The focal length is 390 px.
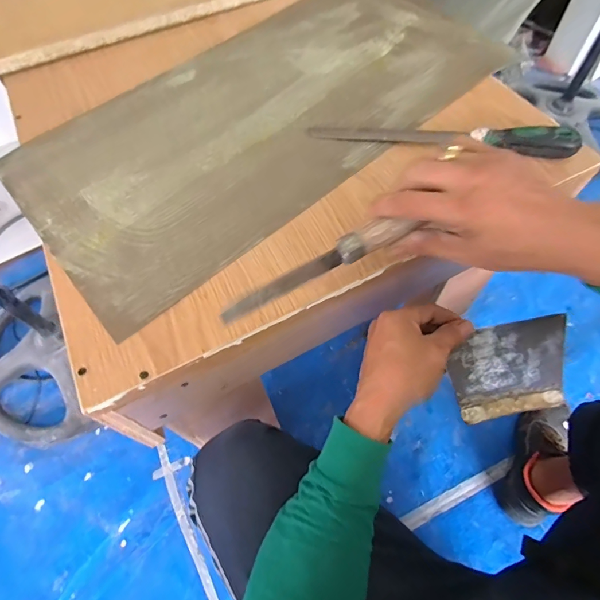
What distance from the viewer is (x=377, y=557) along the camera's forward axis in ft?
1.54

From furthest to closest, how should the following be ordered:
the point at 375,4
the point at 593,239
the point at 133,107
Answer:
the point at 375,4, the point at 133,107, the point at 593,239

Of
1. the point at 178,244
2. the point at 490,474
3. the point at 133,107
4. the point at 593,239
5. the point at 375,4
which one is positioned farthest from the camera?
the point at 490,474

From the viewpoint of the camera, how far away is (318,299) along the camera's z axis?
38.1 cm

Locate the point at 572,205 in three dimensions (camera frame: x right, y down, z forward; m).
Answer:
(0.213, -0.074, 0.309)

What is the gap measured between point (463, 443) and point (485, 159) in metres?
0.77

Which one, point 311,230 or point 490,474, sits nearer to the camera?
point 311,230

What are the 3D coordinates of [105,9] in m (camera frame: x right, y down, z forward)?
(-0.377, -0.564, 0.765)

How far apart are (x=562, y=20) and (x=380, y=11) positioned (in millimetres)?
1428

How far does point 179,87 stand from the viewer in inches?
21.77

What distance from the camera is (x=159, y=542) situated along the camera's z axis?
805 mm

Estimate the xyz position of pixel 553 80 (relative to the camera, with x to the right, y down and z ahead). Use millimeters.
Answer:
(968, -841, 1505)

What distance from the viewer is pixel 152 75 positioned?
57.6 centimetres

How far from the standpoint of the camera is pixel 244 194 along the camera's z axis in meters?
0.45

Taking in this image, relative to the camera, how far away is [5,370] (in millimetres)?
1021

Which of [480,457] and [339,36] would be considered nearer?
[339,36]

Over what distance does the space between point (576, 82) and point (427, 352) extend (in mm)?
1440

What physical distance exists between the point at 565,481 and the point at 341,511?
598 mm

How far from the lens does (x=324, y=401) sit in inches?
37.14

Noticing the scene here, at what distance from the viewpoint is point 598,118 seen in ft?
4.47

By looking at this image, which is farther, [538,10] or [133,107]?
[538,10]

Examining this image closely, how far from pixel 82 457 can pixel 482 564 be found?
88.3cm

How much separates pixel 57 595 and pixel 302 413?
60.7 centimetres
